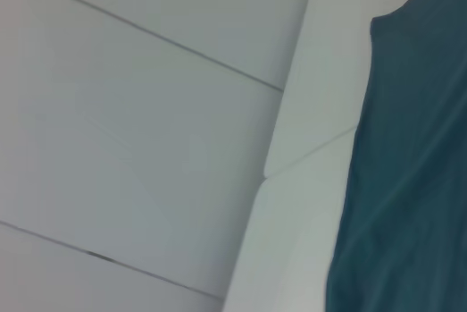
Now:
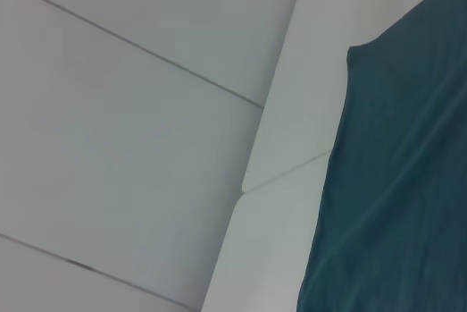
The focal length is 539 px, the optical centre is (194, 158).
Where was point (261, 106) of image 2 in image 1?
[281, 90]
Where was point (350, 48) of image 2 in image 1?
[373, 19]
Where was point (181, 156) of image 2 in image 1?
[200, 142]
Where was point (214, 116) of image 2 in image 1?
[233, 101]
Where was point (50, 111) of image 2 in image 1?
[65, 101]
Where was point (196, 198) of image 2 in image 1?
[217, 186]
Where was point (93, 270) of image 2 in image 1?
[114, 261]
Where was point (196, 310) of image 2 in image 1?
[221, 299]
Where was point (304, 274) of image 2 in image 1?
[332, 255]
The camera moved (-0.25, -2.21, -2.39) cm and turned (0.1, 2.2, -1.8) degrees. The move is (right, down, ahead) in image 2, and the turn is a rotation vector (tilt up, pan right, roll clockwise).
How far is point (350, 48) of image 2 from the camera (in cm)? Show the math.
Same point in image 1: (373, 19)
Lens distortion: small
Corrected for the turn = (373, 19) rotated by (-0.1, -2.2, 1.8) degrees = (354, 27)
Shift in y = 27 - 48 = -21 px
Pixels from centre = 27 - 158 = -131 px
Depth = (focal length · move down - pixels from centre · move ahead) / shift = (539 · (-2.21) - (-131) · (-2.39)) / (-21) = (-1191.19 - 313.09) / (-21) = -1504.28 / (-21) = 71.6 cm
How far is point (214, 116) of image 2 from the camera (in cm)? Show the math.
Same point in image 1: (233, 101)
Lens distortion: small
Corrected for the turn = (233, 101) rotated by (-0.1, -2.2, 1.8) degrees = (214, 103)
Shift in y = 103 - 116 = -13 px
Pixels from centre = 103 - 158 = -55 px
Depth = (focal length · move down - pixels from centre · move ahead) / shift = (539 · (-2.21) - (-55) · (-2.39)) / (-13) = (-1191.19 - 131.45) / (-13) = -1322.64 / (-13) = 101.7 cm
